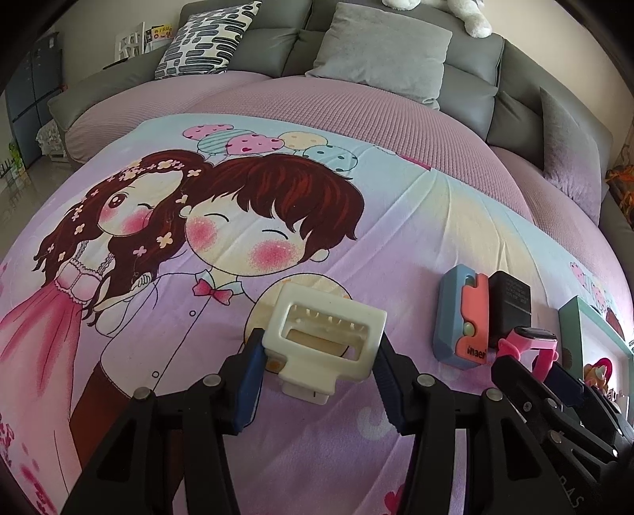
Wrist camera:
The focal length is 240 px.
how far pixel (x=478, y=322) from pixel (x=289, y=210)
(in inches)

The distance is about 6.0 in.

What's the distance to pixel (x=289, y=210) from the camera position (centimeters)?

The camera is 17.6 cm from pixel (x=289, y=210).

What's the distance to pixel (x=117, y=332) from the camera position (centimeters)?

I'd estimate 10.8 cm.

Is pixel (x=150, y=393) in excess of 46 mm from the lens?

Yep.

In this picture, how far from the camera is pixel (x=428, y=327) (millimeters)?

Depth: 139 mm.

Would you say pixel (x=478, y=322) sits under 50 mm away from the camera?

Nope.

